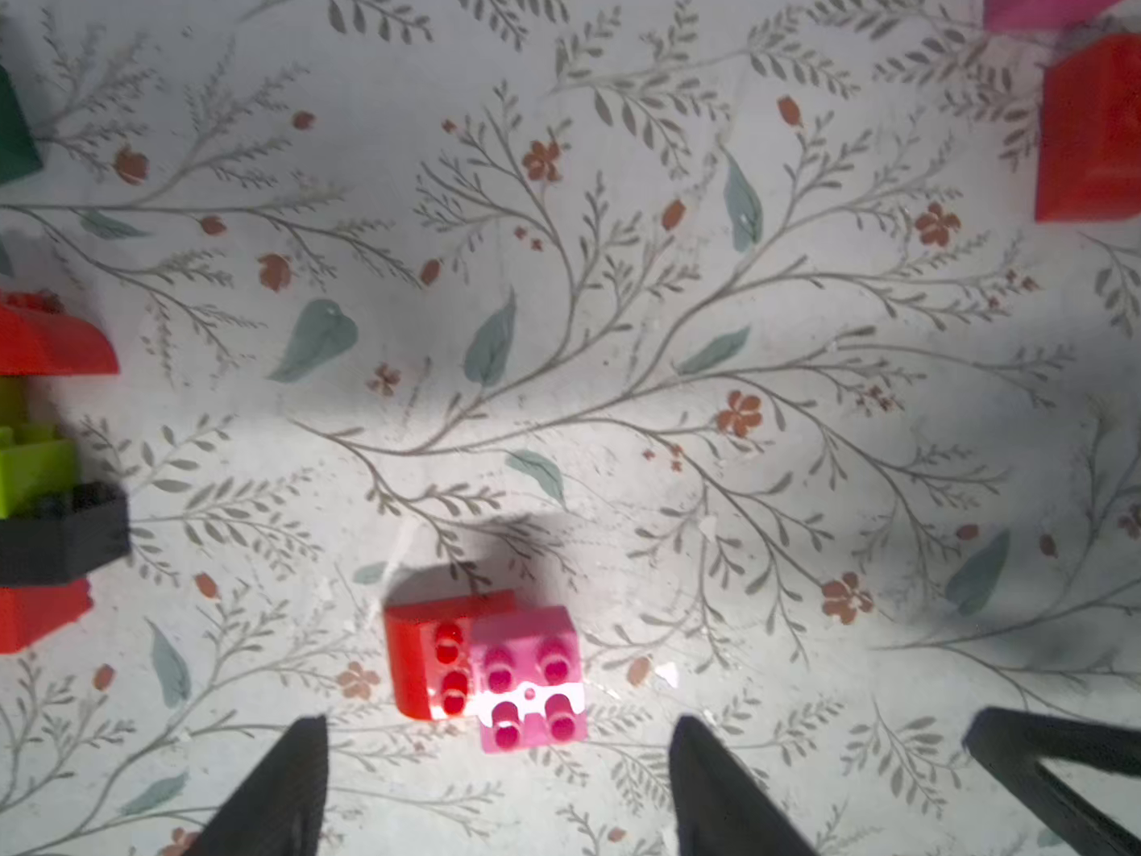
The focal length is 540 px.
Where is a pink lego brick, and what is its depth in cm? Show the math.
Pixel: (527, 667)
Edge pixels: (475, 686), (582, 672)
Apparent span = √((582 - 475)² + (686 - 672)²) = 108 px
Actual span ≈ 3.0 cm
Depth = focal length × actual span / apparent span = 540 × 3.0 / 108 = 15.0 cm
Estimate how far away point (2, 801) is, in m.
0.194
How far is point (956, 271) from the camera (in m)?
0.188
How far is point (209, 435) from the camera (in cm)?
18.6
